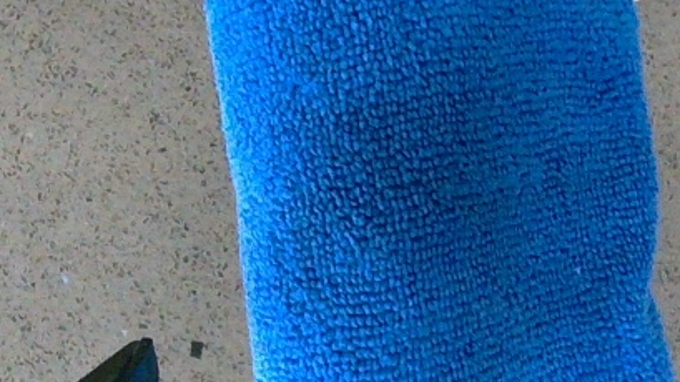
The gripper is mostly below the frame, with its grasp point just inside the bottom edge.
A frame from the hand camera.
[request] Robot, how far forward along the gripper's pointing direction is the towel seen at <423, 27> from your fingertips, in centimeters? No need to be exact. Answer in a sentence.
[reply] For the fingertips to be even with the towel seen at <423, 27>, the arm must advance 5 centimeters.
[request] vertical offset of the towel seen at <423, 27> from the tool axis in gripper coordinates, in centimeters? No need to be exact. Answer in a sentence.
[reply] The TCP, moving up or down in the gripper frame to center on the towel seen at <423, 27>, needs to go 4 centimeters up.
